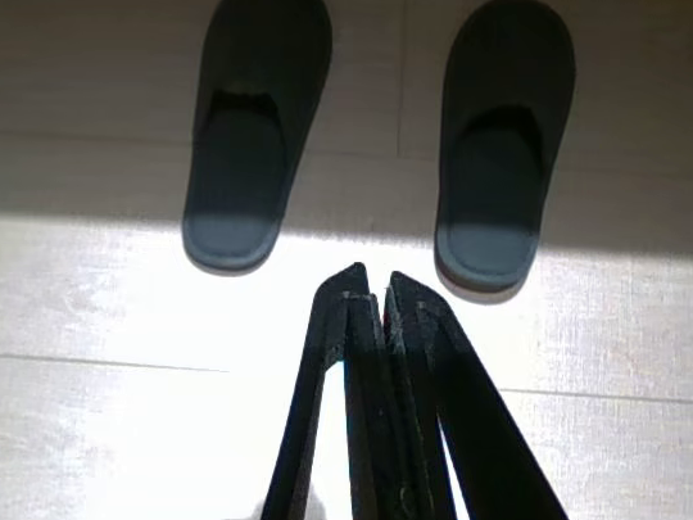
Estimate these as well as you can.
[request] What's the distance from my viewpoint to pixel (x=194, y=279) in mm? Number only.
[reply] 687
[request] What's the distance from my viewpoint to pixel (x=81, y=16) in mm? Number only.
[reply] 757
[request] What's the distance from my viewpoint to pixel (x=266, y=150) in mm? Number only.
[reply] 704
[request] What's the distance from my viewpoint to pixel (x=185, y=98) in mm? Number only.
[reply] 737
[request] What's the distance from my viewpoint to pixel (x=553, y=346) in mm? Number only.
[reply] 684
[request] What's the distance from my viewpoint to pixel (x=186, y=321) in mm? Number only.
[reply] 676
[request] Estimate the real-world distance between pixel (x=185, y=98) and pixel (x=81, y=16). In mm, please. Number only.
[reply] 127
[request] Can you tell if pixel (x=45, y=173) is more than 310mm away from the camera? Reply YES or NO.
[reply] YES.
